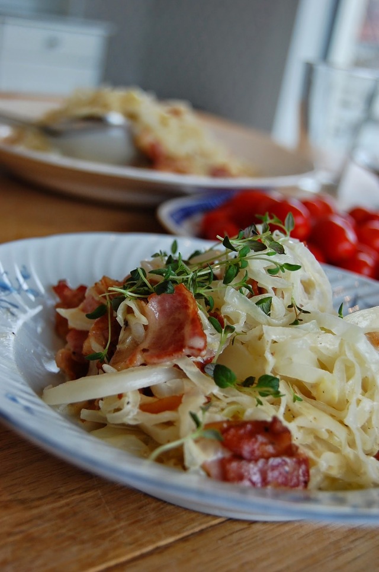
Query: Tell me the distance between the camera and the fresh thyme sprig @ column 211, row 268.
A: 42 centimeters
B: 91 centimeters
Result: A: 42 centimeters
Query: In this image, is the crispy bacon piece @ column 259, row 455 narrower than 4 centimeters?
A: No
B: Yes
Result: B: Yes
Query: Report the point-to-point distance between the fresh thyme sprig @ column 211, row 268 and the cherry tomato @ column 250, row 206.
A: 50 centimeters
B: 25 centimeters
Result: B: 25 centimeters
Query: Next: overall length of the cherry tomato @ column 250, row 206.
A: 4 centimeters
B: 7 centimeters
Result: A: 4 centimeters
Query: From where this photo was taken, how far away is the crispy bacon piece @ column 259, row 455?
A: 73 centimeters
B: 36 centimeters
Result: B: 36 centimeters
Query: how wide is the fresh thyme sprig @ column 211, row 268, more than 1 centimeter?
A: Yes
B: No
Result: A: Yes
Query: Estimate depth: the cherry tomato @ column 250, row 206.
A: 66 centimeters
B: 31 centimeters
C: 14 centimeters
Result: A: 66 centimeters
